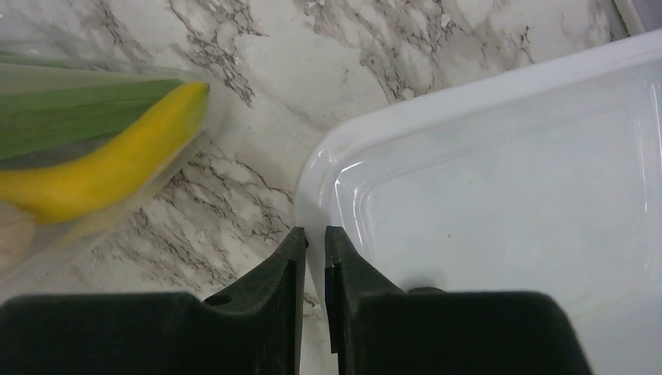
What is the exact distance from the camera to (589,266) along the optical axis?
13.96 inches

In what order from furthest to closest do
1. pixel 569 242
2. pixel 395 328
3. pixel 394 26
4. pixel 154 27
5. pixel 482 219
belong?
pixel 569 242
pixel 482 219
pixel 394 26
pixel 154 27
pixel 395 328

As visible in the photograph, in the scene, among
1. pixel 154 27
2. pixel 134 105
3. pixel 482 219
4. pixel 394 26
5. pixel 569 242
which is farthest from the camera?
pixel 569 242

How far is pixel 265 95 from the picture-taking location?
0.277 metres

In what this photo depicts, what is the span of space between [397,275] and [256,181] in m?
0.156

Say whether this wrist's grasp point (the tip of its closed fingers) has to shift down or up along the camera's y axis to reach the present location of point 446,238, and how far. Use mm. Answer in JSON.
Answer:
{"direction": "down", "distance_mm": 28}

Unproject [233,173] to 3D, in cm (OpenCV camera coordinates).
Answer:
(-8.3, -1.4, 28.1)

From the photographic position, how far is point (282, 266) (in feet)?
0.313

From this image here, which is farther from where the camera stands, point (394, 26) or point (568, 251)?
point (568, 251)

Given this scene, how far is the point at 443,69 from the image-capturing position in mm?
302

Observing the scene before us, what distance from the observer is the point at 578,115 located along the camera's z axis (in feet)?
1.079

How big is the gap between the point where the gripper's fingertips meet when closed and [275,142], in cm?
15.2

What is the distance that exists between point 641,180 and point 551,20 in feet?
0.636

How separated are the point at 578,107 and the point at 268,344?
1.253ft

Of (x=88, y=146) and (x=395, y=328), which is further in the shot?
(x=88, y=146)

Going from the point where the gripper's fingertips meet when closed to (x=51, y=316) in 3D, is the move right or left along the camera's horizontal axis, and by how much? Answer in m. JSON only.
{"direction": "left", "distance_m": 0.020}

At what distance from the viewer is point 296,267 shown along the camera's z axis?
10.5 cm

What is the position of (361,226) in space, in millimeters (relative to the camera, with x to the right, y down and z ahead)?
(26, 33, 306)

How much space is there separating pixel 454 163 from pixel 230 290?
274 mm

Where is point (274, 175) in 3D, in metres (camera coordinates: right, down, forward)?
(-0.050, -0.012, 0.288)

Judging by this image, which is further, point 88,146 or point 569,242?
point 569,242

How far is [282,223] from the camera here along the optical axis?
29.5cm

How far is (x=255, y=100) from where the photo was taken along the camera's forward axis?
0.905 ft

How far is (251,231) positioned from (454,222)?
188 millimetres

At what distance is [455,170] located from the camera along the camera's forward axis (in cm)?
31.4

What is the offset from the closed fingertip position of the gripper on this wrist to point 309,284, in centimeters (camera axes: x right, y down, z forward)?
(-1.5, 6.8, 15.9)

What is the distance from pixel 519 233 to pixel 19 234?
1.289 feet
